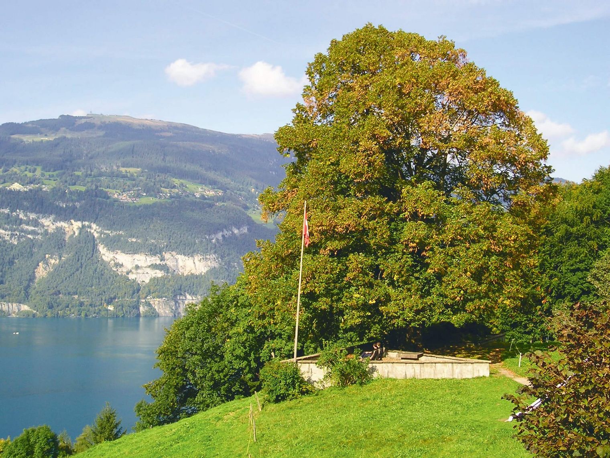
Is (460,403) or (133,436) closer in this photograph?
(460,403)

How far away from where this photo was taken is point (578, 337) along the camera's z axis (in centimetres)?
1120

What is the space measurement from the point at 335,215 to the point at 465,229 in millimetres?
6023

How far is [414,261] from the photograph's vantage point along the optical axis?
29406 mm

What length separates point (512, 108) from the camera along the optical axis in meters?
30.5

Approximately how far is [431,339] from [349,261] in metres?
10.4

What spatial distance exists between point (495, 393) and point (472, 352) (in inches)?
387

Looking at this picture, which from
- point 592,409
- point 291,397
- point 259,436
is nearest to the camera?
point 592,409

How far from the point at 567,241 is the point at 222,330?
25755 mm

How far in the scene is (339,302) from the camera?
2900cm

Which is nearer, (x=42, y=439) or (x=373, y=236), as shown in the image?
(x=373, y=236)

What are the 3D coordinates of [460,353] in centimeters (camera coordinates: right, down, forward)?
(840, 669, 3303)

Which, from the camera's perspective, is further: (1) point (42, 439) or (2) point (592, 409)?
(1) point (42, 439)

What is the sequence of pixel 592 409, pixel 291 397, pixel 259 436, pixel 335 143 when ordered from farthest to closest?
pixel 335 143
pixel 291 397
pixel 259 436
pixel 592 409

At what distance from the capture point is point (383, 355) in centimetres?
3039

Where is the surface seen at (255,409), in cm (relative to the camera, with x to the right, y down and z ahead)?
(-205, 749, 2541)

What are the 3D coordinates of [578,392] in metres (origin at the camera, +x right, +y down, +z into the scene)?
(4.89, 2.92, 10.97)

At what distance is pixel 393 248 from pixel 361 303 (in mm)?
3096

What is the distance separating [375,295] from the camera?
93.0 feet

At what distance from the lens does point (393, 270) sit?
93.3ft

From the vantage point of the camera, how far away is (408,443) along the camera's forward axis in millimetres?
18562

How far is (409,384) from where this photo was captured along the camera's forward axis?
84.5 ft

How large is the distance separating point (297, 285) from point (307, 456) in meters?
11.6
